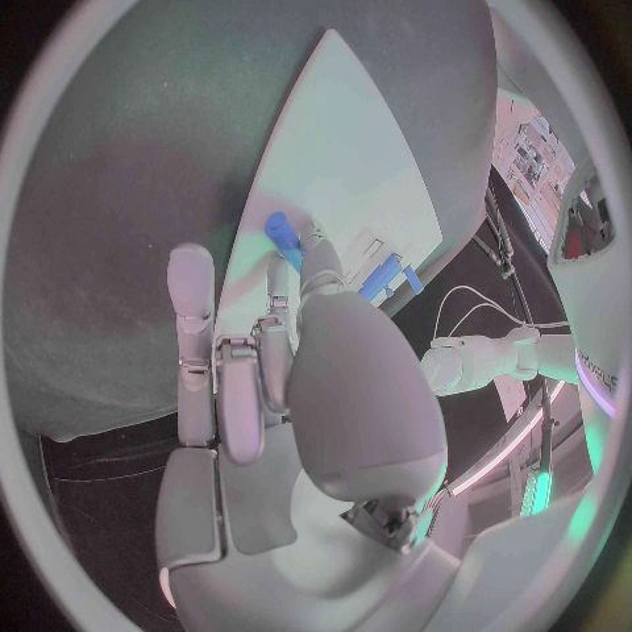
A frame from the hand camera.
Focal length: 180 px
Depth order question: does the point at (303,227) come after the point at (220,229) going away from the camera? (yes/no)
yes
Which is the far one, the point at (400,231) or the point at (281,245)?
the point at (400,231)
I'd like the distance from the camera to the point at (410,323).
76.4 cm
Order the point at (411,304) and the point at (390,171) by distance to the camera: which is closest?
the point at (390,171)
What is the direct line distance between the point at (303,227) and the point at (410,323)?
80.9 cm
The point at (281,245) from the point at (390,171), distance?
9.3 cm
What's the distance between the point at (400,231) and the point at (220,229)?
18.7 cm
